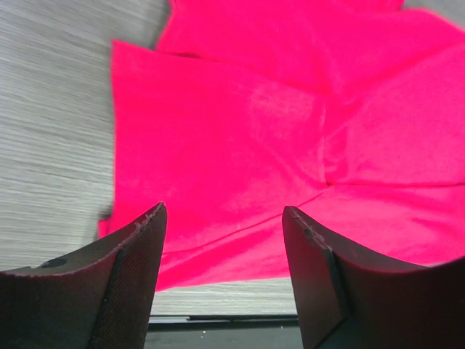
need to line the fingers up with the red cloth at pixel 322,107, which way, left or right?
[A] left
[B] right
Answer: [B]
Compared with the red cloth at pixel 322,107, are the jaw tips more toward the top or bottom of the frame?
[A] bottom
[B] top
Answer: [A]
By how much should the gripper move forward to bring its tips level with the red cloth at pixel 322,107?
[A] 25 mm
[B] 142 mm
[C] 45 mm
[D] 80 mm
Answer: [B]
